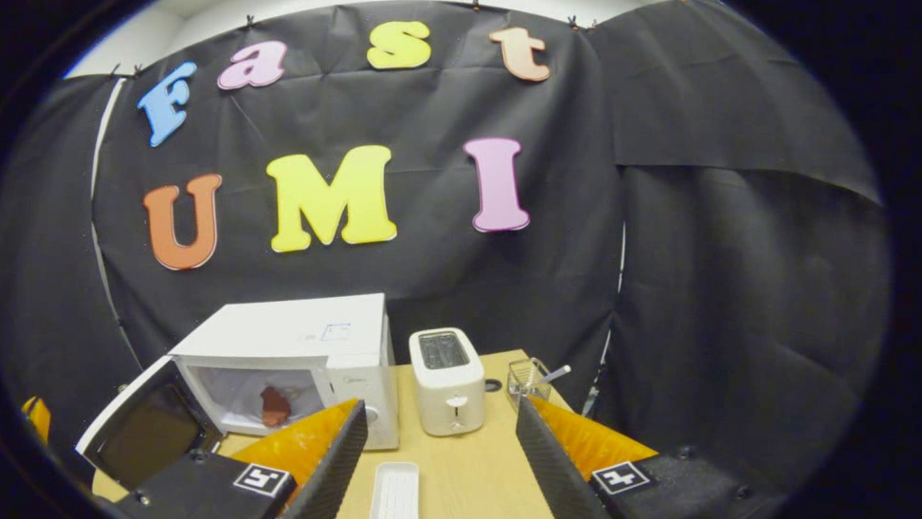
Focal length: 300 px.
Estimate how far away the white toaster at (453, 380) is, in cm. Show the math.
Actual size ≈ 12.5 cm
Opposite edges: (416, 387), (484, 375)
Size in the image = √((484 − 416)² + (387 − 375)²) = 69 px
Depth = focal length × actual size ÷ size in the image = 300 × 12.5 ÷ 69 = 54.3 cm
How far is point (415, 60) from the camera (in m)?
0.685
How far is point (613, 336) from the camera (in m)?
1.020
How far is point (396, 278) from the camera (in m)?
0.868
